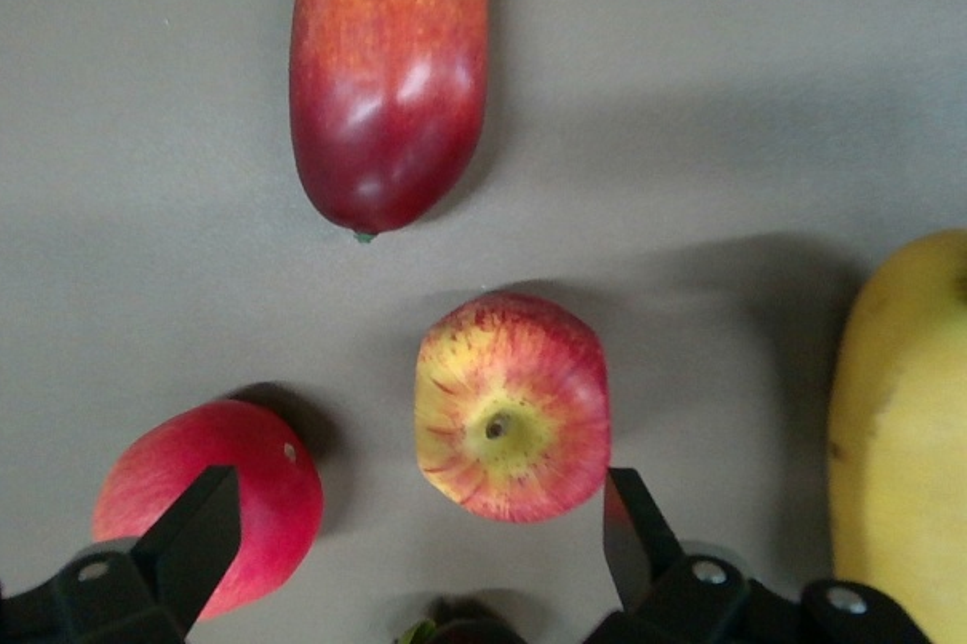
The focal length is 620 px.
Question: Are my finger tips less than 110 mm off from the banana? Write 1 for yes and 0 for no.
Answer: 0

Question: Can you tell me the distance from the gripper's fingers to the apple seen at (510,416) (millimeters)?
Answer: 40 mm

